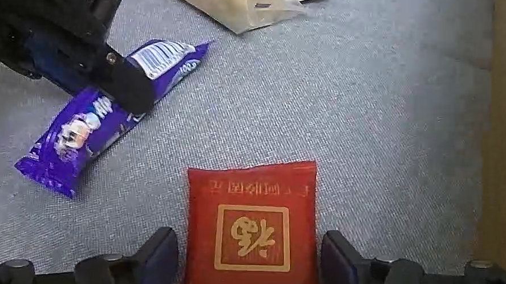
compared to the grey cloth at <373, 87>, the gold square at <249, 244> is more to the left in this shot.
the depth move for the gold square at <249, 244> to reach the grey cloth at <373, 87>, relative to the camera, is farther
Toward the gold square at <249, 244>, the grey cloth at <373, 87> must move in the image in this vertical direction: down.
